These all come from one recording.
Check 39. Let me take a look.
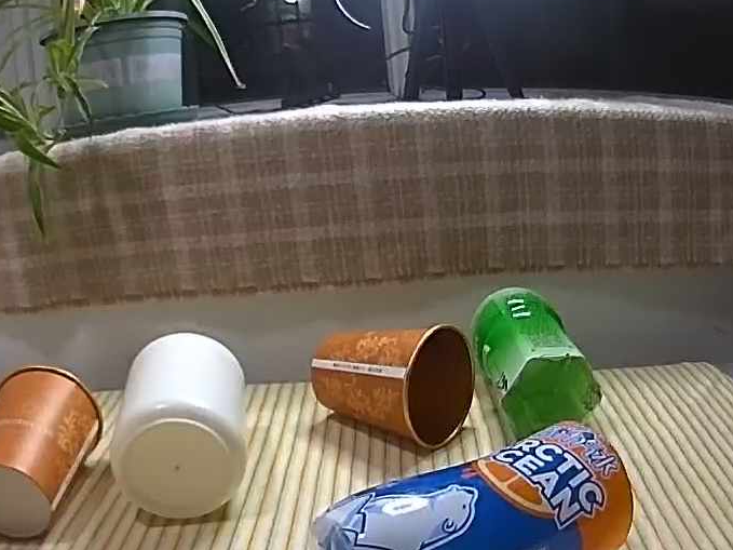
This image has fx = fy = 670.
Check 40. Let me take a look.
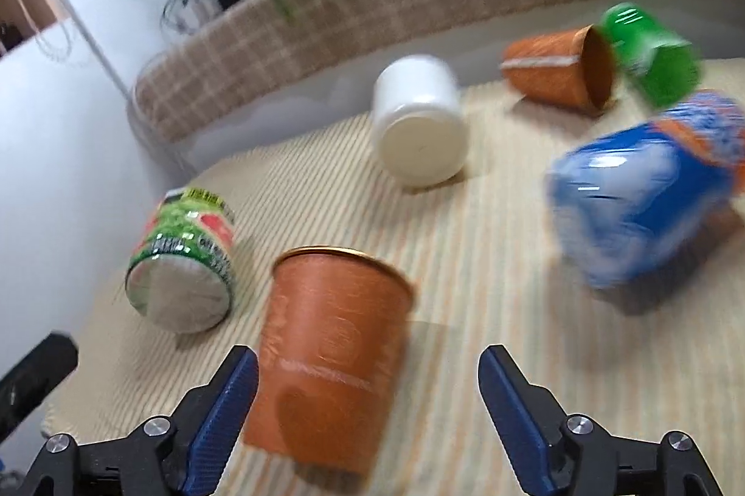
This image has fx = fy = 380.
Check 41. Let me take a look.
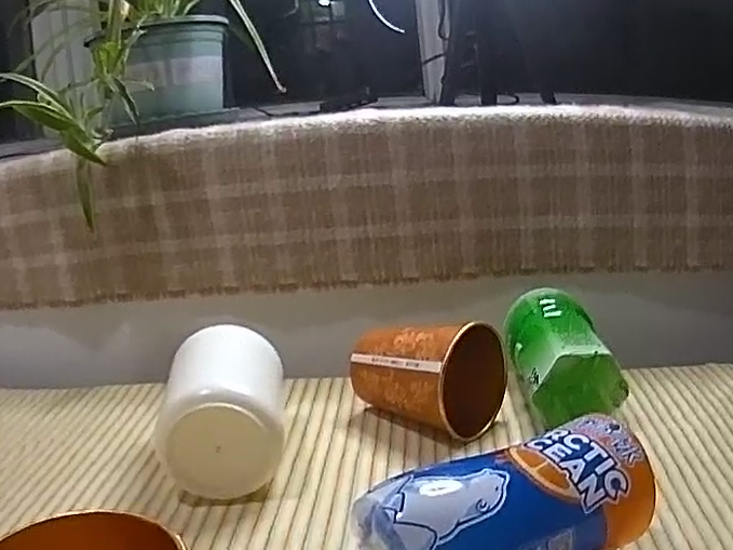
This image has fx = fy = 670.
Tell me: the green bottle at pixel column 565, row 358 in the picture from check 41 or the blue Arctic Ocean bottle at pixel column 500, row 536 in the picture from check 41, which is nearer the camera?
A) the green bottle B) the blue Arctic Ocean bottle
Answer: B) the blue Arctic Ocean bottle
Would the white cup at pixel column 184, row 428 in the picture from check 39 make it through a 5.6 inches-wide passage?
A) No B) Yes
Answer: B) Yes
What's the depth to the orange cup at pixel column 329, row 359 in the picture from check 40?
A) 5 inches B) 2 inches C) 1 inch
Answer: A) 5 inches
